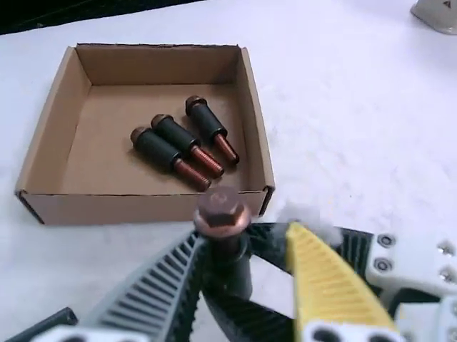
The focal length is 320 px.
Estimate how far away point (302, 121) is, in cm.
29.4
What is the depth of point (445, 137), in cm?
29.2
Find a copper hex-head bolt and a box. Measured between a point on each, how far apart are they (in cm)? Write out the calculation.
Copper hex-head bolt: at (213, 131), depth ≈ 25.9 cm
Box: at (83, 176), depth ≈ 24.4 cm
Difference in the image plane ≈ 10.4 cm
Depth difference = 25.9 - 24.4 = 1.5 cm
Distance = √(difference in the image plane² + depth difference²) = √(10.4² + 1.5²) = 10.5 cm
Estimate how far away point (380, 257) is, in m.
0.11
